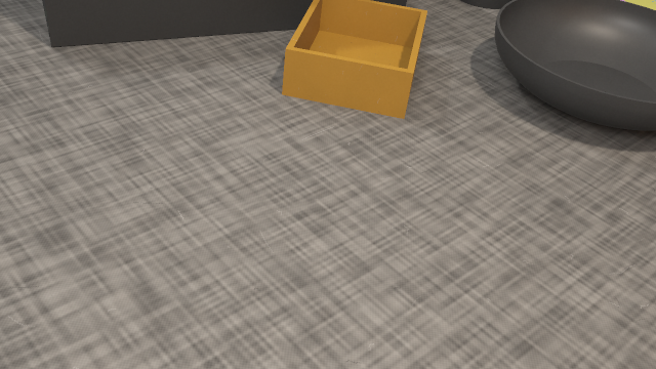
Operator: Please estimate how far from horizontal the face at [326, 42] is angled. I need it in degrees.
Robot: 0
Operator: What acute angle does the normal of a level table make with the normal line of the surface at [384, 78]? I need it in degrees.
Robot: 90
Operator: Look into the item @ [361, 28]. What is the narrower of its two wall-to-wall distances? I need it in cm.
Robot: 6.3
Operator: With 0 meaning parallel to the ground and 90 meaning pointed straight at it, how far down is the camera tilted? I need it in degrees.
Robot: 37
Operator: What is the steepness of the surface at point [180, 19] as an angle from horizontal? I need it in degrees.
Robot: 90
